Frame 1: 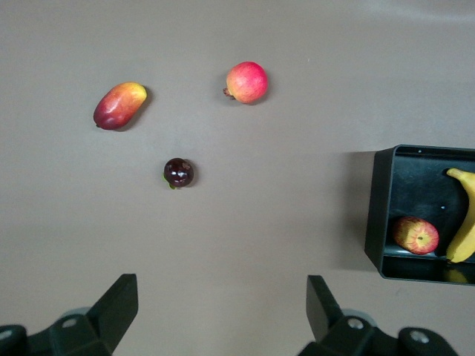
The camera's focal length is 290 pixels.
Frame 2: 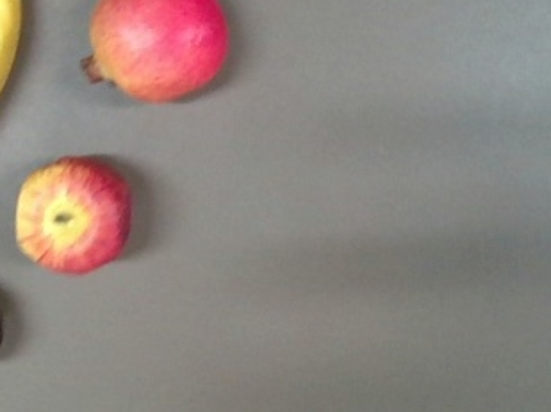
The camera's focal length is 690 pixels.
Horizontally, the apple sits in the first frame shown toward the right.
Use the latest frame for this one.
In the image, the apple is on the left.
